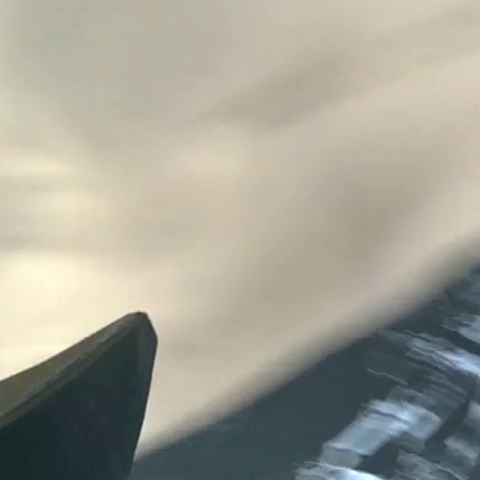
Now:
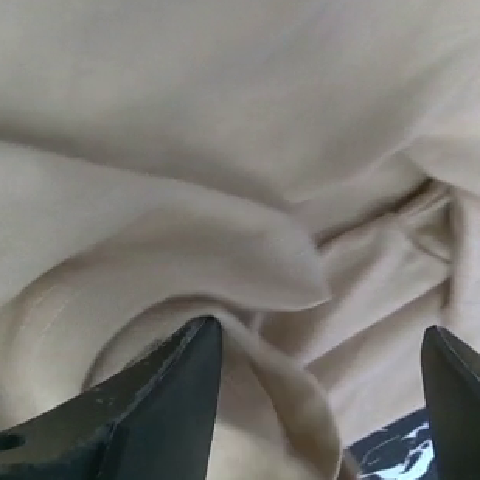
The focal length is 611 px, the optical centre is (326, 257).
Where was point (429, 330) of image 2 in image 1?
on the gripper
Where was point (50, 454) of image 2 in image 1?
on the gripper
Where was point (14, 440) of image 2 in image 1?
on the gripper
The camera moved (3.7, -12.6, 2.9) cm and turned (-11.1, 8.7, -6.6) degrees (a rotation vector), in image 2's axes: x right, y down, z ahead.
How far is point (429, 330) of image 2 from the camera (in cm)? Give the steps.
Match in image 1: it moves with the camera, so can't triangulate
Estimated depth ≈ 14.7 cm
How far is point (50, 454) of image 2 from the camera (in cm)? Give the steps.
Match in image 1: it moves with the camera, so can't triangulate
Estimated depth ≈ 7.1 cm
